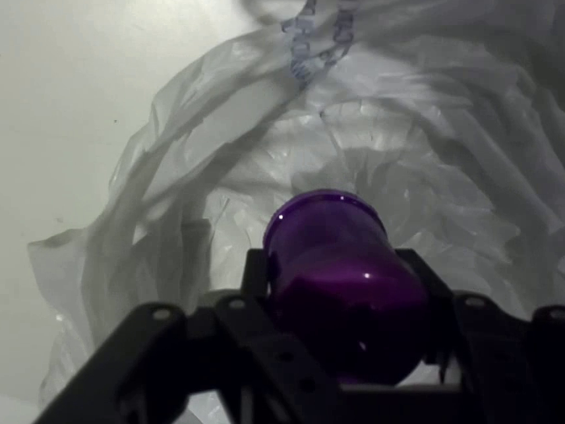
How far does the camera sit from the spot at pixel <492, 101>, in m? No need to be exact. about 0.23 m
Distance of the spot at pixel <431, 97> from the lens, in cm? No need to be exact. about 23 cm
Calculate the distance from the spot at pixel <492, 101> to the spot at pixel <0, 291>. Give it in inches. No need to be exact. about 12 in
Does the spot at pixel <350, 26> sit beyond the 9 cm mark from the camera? yes
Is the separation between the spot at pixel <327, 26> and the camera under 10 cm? no
